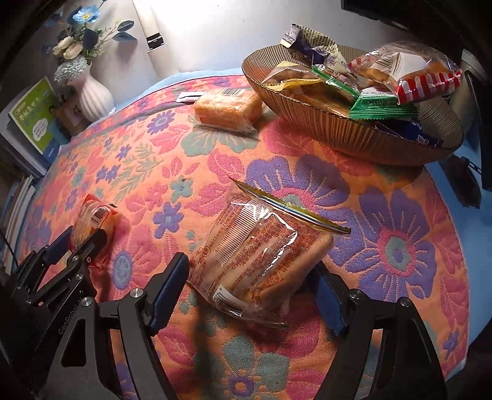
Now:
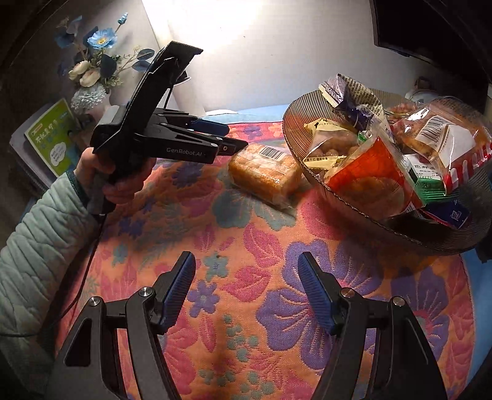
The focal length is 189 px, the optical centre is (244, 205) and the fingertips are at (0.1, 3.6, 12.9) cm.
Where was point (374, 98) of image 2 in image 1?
[328, 39]
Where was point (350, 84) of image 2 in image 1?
[304, 30]
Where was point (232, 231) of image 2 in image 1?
[197, 158]
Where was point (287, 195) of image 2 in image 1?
[249, 121]
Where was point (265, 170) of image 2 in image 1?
[226, 103]
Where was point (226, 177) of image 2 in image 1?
[194, 119]
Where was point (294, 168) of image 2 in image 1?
[253, 98]
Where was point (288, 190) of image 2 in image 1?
[250, 117]
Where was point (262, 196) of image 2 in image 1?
[226, 127]
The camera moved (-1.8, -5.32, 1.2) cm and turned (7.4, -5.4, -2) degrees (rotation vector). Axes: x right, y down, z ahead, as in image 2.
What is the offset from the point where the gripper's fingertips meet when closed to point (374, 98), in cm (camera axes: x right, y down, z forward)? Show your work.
Match in image 1: (328, 39)
Lens distortion: too large to triangulate
Estimated depth: about 13.6 cm
Right of the camera: about 13.3 cm
Down from the camera: about -11.0 cm
From the fingertips = (right, down, depth) - fingertips = (13.3, -11.0, 13.6) - (0.1, 3.6, 12.9) = (13.2, -14.6, 0.7) cm
Is that point where the fingertips would close? no
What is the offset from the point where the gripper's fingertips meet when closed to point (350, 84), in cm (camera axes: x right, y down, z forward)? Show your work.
Match in image 1: (304, 30)
Lens distortion: too large to triangulate
Estimated depth: about 14.2 cm
Right of the camera: about 10.9 cm
Down from the camera: about -12.5 cm
From the fingertips = (right, down, depth) - fingertips = (10.9, -12.5, 14.2) - (0.1, 3.6, 12.9) = (10.8, -16.1, 1.3) cm
Is that point where the fingertips would close? no
